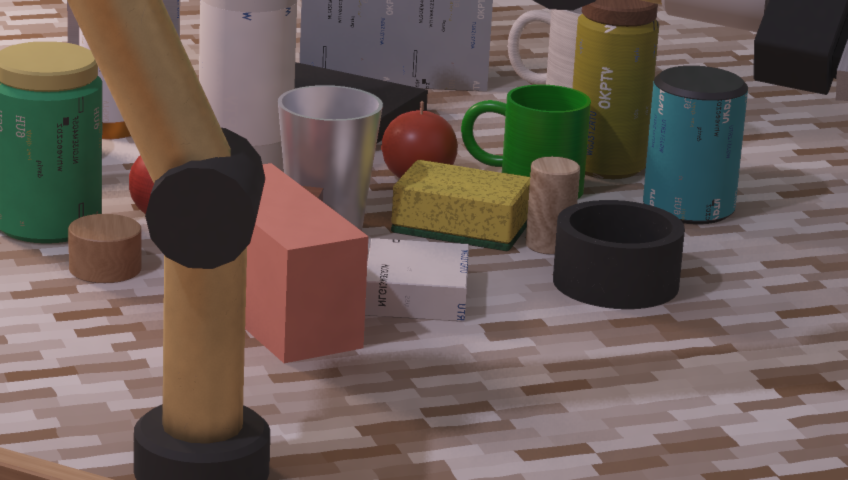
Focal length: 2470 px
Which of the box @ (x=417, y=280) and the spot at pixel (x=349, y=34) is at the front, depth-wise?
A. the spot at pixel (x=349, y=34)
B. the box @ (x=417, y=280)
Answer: B
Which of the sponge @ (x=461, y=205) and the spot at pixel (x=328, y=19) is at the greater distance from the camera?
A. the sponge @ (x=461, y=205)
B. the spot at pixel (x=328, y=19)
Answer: B
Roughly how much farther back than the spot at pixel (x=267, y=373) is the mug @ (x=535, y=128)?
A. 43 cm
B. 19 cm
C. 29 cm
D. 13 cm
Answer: C
